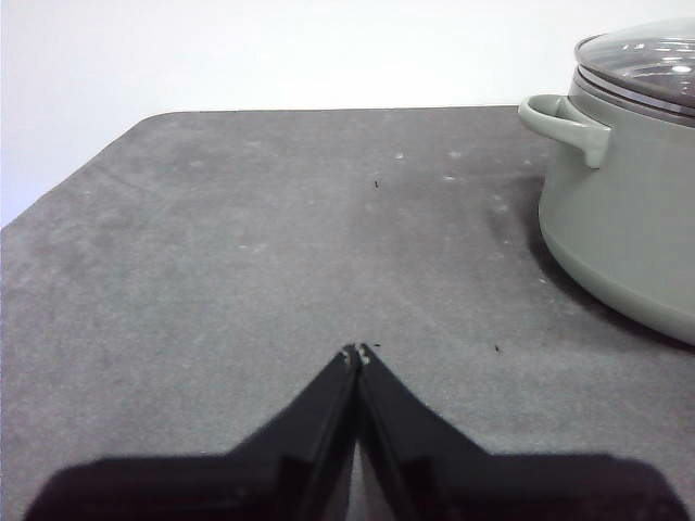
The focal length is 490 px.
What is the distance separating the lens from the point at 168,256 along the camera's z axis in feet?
1.362

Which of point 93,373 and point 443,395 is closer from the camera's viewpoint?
point 443,395

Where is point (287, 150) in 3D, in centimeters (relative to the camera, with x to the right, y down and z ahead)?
(-8.6, -13.9, 62.0)

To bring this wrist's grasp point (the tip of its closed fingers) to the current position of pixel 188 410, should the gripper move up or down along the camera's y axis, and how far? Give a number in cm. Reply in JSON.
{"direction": "down", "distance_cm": 5.7}

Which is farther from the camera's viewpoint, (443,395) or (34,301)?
(34,301)

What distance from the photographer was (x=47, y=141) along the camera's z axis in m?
0.793

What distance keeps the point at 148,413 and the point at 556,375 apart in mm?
234

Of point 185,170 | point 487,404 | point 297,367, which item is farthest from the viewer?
point 185,170

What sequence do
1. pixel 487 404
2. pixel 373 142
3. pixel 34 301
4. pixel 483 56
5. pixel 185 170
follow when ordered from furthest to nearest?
pixel 483 56 → pixel 373 142 → pixel 185 170 → pixel 34 301 → pixel 487 404

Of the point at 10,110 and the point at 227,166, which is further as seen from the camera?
the point at 10,110

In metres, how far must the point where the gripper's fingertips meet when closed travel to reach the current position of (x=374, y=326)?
0.200

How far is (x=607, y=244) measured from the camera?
306 millimetres

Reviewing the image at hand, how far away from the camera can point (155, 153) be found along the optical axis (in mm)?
628

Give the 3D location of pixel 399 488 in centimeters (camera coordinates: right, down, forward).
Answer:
(0.7, 3.4, 7.4)

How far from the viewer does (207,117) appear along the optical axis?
75.3cm

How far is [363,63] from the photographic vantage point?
73.3 centimetres

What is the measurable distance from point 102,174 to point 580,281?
20.49 inches

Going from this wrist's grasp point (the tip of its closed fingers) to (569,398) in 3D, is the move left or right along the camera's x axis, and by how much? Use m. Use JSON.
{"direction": "right", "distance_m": 0.118}

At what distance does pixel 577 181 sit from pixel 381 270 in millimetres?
151

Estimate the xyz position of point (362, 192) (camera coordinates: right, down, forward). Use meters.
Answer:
(0.007, -0.071, 0.508)

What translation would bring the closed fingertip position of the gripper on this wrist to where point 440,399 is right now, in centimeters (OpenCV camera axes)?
(4.8, 5.1, 14.4)

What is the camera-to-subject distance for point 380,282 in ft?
1.221

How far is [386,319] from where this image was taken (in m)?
0.336

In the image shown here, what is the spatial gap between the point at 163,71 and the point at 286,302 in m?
0.551

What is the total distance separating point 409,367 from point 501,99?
58.5 centimetres

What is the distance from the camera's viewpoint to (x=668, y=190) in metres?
0.262

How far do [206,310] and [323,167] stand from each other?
270mm
